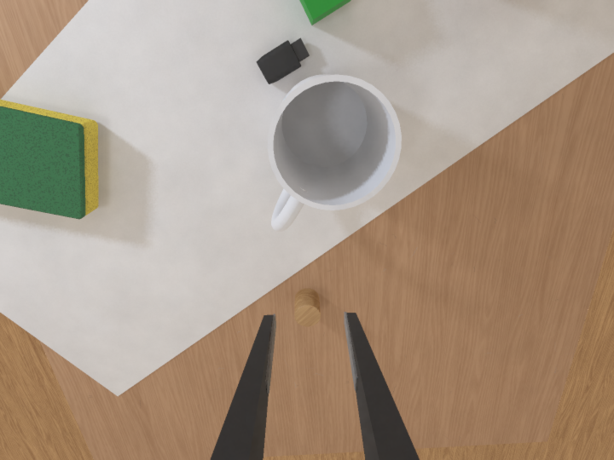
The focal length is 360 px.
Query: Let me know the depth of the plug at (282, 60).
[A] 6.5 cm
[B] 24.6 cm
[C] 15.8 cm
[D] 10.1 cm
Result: B
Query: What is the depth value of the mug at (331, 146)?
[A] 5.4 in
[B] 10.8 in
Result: B
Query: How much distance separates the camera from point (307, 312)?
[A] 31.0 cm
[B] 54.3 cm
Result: A
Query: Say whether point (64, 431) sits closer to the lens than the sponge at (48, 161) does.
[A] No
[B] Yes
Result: A
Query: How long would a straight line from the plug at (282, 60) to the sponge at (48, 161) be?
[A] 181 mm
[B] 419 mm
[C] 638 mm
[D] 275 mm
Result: A
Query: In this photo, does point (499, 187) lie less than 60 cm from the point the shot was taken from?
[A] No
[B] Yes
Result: B
